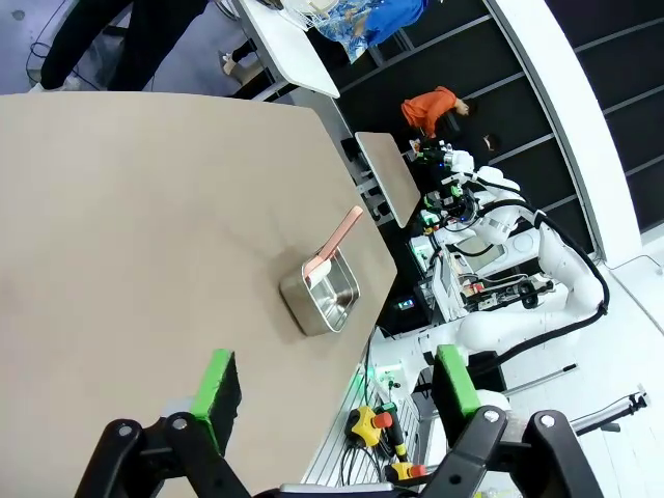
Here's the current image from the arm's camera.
- Taking depth into account, what's the distance between the point at (171,284) and the point at (606,459), in feet? Number only.
= 8.5
- At what distance from the camera does the point at (545,46) appear, in feet? Number only.
= 10.2
- How do the point at (277,236) and the point at (364,72) compare, which is closer to the camera?
= point at (277,236)
- Is it the point at (606,459) or the point at (560,182) that's farther from the camera?
= point at (560,182)
- Given the point at (171,284) and the point at (627,279), return the one farther from the camera.
= point at (627,279)
